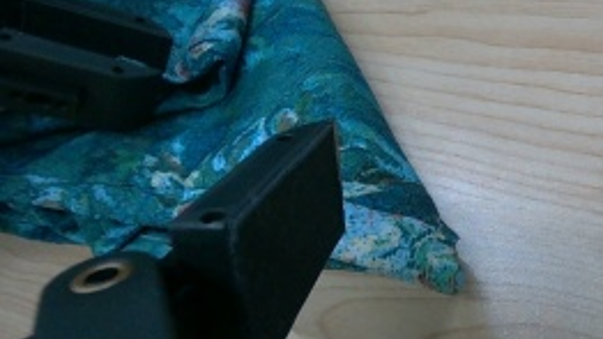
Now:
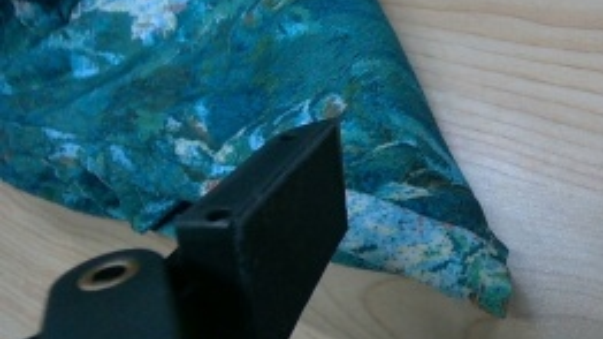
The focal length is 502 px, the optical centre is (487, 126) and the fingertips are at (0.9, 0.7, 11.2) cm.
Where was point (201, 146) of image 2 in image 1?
[173, 176]
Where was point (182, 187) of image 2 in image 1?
[157, 215]
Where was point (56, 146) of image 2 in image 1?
[40, 191]
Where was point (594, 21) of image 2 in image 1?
[540, 40]
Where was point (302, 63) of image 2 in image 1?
[259, 87]
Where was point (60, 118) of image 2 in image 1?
[43, 165]
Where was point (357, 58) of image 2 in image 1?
[309, 74]
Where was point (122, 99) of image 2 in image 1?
[102, 142]
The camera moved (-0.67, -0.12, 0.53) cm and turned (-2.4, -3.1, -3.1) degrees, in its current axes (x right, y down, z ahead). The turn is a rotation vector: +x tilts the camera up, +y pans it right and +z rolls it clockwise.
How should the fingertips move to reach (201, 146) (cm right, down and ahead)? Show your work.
Match in image 1: (173, 176)
Lens distortion: small
With the camera's turn undone = (173, 176) rotated by (2.4, 3.1, 3.1) degrees = (209, 138)
Parallax in x = 209 - 201 = 8 px, too small to triangulate
Depth by eye ~ 13.8 cm
Right of the camera = (x - centre x) * depth / focal length = (201 - 487) * 13.8 / 502 = -7.9 cm
Down from the camera = (y - centre y) * depth / focal length = (146 - 126) * 13.8 / 502 = 0.5 cm
Offset = (right, down, depth) - fingertips = (-7.9, 0.5, 13.8) - (0.9, 0.7, 11.2) = (-8.8, -0.2, 2.6) cm
Would the fingertips close on that exact spot? no
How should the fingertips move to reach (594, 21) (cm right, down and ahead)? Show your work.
Match in image 1: (540, 40)
Lens distortion: small
With the camera's turn undone = (540, 40) rotated by (2.4, 3.1, 3.1) degrees = (573, 21)
Parallax in x = 573 - 594 = -21 px
Pixels from centre = 573 - 487 = 86 px
Depth = (focal length * move right - pixels from centre * move ahead) / parallax = (502 * (-0.67) - 86 * 0.53) / (-21) = (-336.34 - 45.58) / (-21) = -381.92 / (-21) = 18.2 cm
Right of the camera = (x - centre x) * depth / focal length = (594 - 487) * 18.2 / 502 = 3.9 cm
Down from the camera = (y - centre y) * depth / focal length = (21 - 126) * 18.2 / 502 = -3.8 cm
Offset = (right, down, depth) - fingertips = (3.9, -3.8, 18.2) - (0.9, 0.7, 11.2) = (3.0, -4.5, 7.0) cm
Would the fingertips close on that exact spot? no
